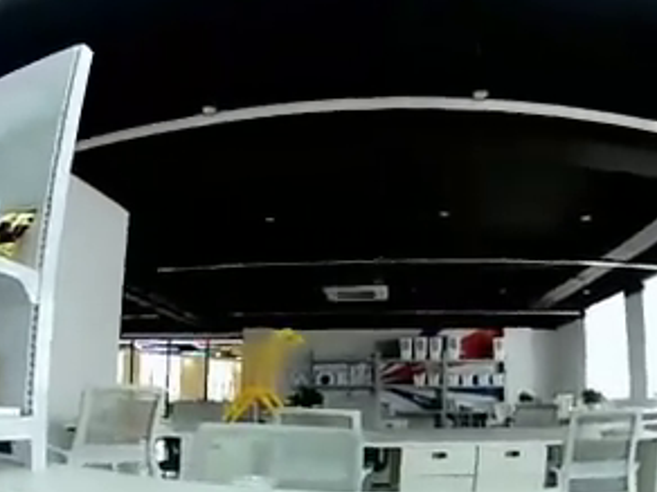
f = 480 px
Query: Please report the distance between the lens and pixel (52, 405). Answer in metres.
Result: Around 2.628 metres.
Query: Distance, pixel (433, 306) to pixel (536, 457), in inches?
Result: They're about 143.7 inches apart.
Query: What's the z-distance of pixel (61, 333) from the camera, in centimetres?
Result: 287.2 centimetres, roughly.
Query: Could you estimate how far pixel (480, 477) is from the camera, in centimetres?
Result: It's roughly 214.9 centimetres from the lens.
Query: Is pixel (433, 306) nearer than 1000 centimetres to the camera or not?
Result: Yes
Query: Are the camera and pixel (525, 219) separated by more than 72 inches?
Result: Yes
